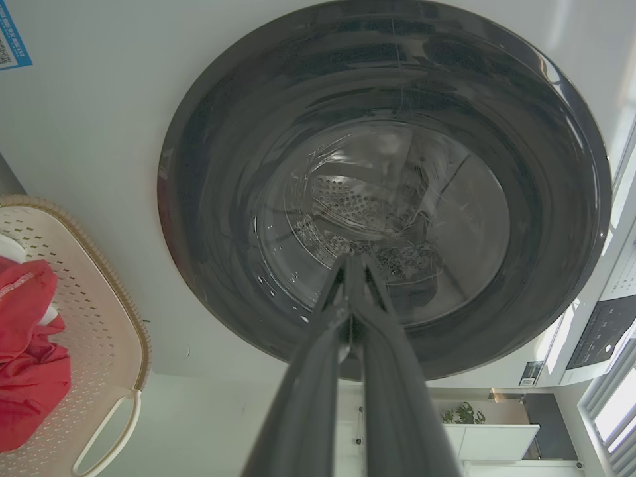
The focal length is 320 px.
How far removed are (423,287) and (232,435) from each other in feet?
3.04

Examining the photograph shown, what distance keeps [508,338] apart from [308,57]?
389 millimetres

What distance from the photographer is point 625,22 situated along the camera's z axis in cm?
21.7

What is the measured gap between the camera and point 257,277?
428 mm

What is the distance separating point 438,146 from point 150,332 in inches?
20.74

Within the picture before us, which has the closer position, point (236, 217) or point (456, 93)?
point (456, 93)

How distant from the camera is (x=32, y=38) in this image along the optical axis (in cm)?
33.1

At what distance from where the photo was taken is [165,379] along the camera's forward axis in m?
0.75

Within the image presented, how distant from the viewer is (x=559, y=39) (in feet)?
0.76

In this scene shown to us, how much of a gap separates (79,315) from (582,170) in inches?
23.44

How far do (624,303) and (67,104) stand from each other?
2.301ft

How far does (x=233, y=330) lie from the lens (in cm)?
46.6

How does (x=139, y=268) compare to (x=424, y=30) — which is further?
(x=139, y=268)

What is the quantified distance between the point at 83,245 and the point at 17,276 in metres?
0.07

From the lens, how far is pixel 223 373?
22.87 inches

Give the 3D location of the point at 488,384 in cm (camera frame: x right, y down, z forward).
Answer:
(26.0, 22.3, 45.4)

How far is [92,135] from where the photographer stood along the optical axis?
37.1 cm

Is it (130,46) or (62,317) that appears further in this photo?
(62,317)

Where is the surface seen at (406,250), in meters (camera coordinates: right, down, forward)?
(0.118, 0.017, 0.417)

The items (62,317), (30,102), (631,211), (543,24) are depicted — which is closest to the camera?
(543,24)

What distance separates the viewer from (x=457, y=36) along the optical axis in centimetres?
23.5

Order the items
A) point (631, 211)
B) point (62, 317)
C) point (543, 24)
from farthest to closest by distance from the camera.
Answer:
point (62, 317) > point (631, 211) > point (543, 24)

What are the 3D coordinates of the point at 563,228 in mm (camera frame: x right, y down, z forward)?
(240, -10, 290)
